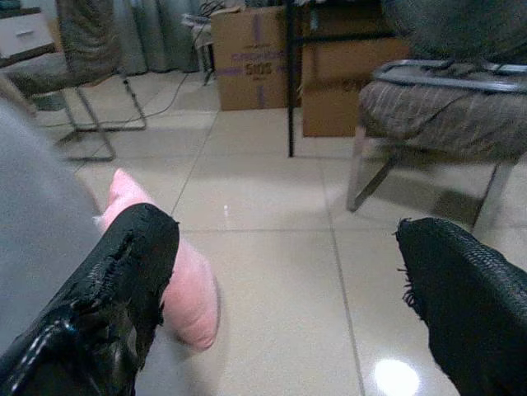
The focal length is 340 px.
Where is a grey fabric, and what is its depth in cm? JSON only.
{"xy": [462, 123], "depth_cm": 73.2}
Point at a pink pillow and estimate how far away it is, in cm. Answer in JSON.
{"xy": [191, 309], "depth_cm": 69.8}
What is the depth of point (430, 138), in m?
0.788
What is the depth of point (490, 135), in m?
0.708
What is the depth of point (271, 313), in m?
0.793
